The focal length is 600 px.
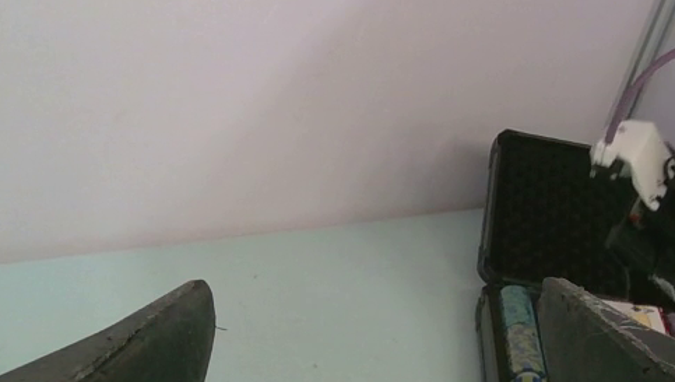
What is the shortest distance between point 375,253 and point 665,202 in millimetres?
410

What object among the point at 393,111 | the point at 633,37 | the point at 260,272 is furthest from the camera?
the point at 633,37

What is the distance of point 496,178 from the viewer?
0.77 m

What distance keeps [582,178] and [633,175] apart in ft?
0.90

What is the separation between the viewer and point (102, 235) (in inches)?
29.95

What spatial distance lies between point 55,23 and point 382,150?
42.4cm

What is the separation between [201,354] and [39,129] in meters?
0.61

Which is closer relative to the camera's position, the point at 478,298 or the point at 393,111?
the point at 478,298

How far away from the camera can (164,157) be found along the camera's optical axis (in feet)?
2.41

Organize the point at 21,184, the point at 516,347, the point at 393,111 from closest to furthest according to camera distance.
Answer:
1. the point at 516,347
2. the point at 21,184
3. the point at 393,111

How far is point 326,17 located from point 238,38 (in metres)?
0.10

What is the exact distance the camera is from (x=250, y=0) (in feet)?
2.20

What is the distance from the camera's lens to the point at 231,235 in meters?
0.83

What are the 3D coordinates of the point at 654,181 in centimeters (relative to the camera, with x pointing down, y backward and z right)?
(-0.9, -51.0, 28.0)

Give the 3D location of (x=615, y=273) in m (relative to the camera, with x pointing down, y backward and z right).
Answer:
(0.105, -0.738, 0.356)

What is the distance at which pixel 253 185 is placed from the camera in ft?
2.62

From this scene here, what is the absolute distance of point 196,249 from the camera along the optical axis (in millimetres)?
786

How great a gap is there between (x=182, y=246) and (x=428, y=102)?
0.38 meters

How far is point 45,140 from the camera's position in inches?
26.54

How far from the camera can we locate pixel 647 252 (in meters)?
0.50

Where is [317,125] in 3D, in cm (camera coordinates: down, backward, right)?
(-8.4, -78.7, -2.4)

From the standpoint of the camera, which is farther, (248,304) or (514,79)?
(514,79)

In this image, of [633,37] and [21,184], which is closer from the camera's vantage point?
[21,184]
